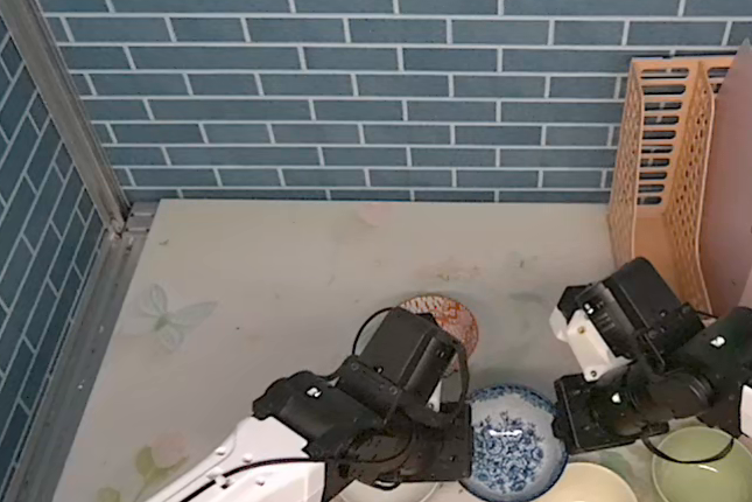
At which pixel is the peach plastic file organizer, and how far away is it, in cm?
(661, 168), 114.6 cm
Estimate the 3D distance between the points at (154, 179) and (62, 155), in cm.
12.4
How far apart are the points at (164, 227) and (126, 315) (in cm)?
16.1
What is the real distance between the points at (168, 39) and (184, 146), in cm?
17.2
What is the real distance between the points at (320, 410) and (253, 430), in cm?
4.7
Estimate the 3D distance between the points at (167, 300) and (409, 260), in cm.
32.3
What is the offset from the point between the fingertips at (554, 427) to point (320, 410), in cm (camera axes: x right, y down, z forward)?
-17.7, -5.4, -25.3
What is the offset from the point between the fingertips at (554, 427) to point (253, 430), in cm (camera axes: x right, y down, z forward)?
-21.5, -4.5, -27.9
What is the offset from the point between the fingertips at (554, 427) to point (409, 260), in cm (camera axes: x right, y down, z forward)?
-17.4, -17.1, 34.5
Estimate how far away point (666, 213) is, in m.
1.209
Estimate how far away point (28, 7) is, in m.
0.999
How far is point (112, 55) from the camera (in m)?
1.075
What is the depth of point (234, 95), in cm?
111.6
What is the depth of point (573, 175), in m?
1.229
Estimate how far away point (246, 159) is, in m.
1.205
